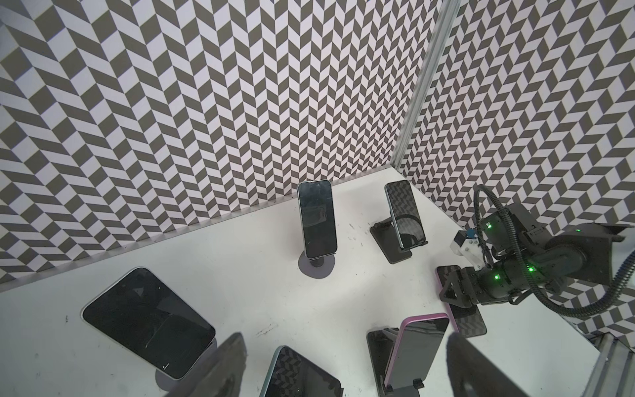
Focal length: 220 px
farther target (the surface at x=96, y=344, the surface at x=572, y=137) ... the surface at x=572, y=137
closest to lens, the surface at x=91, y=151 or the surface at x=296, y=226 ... the surface at x=91, y=151
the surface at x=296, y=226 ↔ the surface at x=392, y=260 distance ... 256 mm
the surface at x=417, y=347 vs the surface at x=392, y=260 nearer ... the surface at x=417, y=347
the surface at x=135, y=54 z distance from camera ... 329 mm
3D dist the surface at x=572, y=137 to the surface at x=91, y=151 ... 930 mm
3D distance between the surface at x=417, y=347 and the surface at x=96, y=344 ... 505 mm
